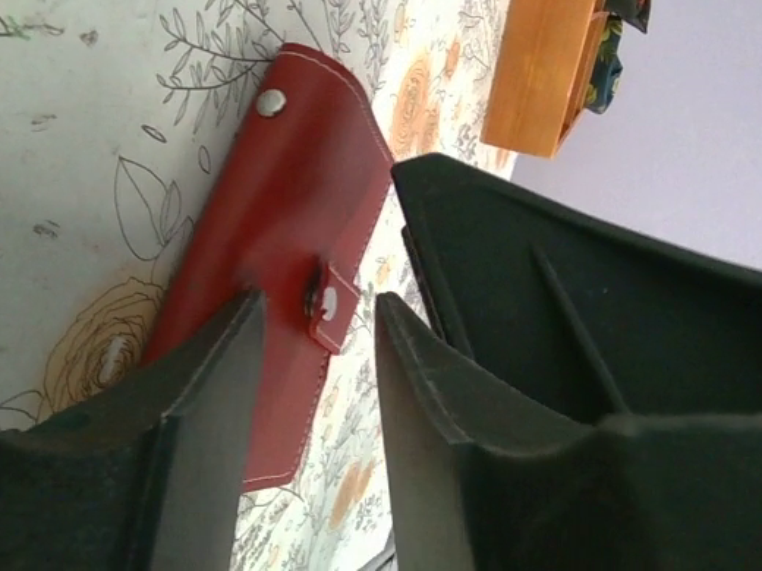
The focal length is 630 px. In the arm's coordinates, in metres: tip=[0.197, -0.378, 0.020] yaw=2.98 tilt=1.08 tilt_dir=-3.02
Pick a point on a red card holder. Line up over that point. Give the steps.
Red card holder: pixel (293, 205)
Going straight down, the gripper lands at: (270, 287)
Error right in the picture ≈ 0.013 m
Error up in the picture ≈ 0.016 m
Picture right, in the arm's axes = (cos(yaw), sin(yaw)) = (cos(2.98), sin(2.98)) = (-0.987, 0.161)
Picture up, in the arm's axes = (-sin(yaw), cos(yaw)) = (-0.161, -0.987)
Move = error right * picture right + error up * picture up = 0.013 * (-0.987, 0.161) + 0.016 * (-0.161, -0.987) = (-0.015, -0.014) m
Target = tip + move = (0.197, -0.378) + (-0.015, -0.014) = (0.182, -0.392) m
Length of the move = sqrt((-0.015)^2 + (-0.014)^2) = 0.021 m
Lined up before the move (within 0.02 m)? 0.021 >= 0.02, so no
